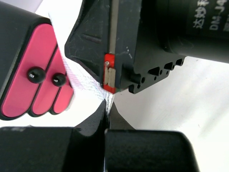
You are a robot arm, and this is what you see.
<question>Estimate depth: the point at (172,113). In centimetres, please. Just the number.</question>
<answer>30.4</answer>
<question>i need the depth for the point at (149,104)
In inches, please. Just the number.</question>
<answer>12.7</answer>
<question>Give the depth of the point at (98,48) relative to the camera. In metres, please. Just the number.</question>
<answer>0.103</answer>
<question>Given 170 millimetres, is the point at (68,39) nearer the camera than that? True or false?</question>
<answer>true</answer>
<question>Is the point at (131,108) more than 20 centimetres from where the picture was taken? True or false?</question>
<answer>true</answer>
